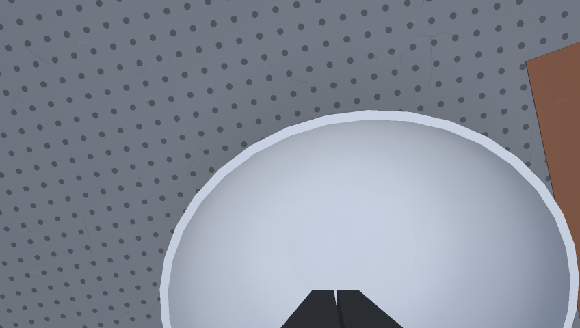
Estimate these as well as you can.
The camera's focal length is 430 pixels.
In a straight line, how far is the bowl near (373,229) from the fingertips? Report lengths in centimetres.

The gap from the gripper tips to the bowl is around 10.6 cm.

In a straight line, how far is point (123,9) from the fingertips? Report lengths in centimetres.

The gap from the gripper tips to point (123,9) is around 14.5 cm.

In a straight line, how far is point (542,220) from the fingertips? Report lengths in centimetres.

The gap from the gripper tips to point (542,220) is around 9.9 cm.

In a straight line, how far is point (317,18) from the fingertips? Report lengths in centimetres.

The gap from the gripper tips to point (317,18) is around 11.9 cm.

